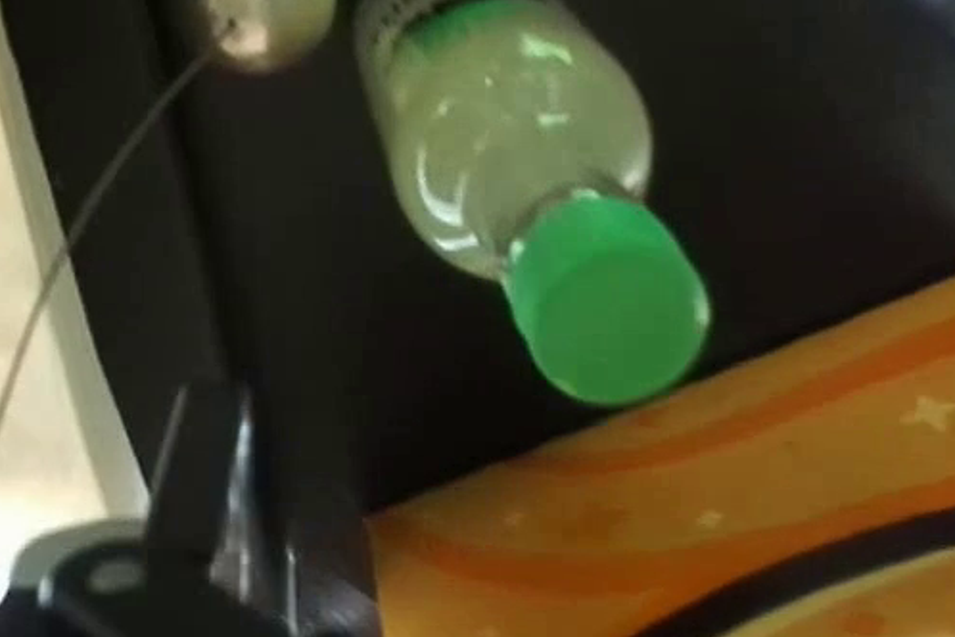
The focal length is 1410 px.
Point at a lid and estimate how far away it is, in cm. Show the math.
Position in the image: (605, 288)
Endpoints: (560, 206), (654, 393)
Size in pixels = √((654 − 560)² + (393 − 206)²) = 209 px
Real size ≈ 3.0 cm
Distance = focal length × real size / size in pixels = 1410 × 3.0 / 209 = 20.2 cm
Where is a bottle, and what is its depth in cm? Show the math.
Position in the image: (503, 96)
Endpoints: (405, 212), (649, 131)
Size in pixels = √((649 − 405)² + (212 − 131)²) = 257 px
Real size ≈ 4.5 cm
Distance = focal length × real size / size in pixels = 1410 × 4.5 / 257 = 24.7 cm
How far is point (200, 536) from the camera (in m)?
0.125
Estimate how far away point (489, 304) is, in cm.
37.7
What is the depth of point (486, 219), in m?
0.235
